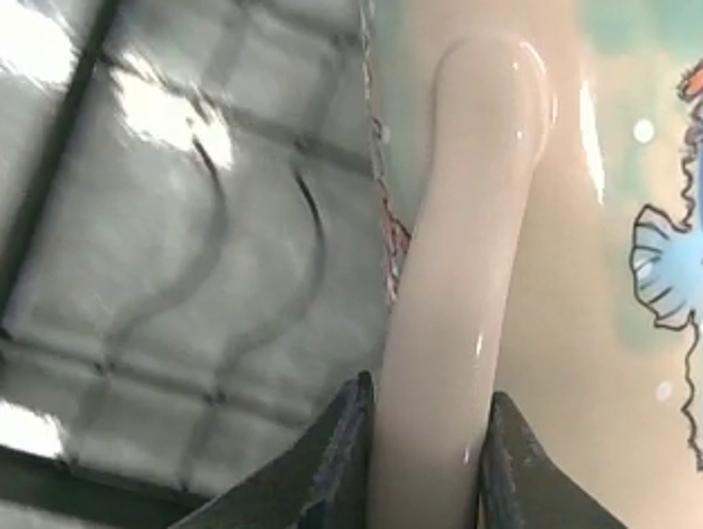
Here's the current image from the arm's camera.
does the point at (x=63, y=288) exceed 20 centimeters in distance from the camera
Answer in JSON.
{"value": true}

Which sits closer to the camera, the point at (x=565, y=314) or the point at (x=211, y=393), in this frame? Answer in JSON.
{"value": "point at (x=565, y=314)"}

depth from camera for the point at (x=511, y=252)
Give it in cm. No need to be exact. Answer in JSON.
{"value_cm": 13}

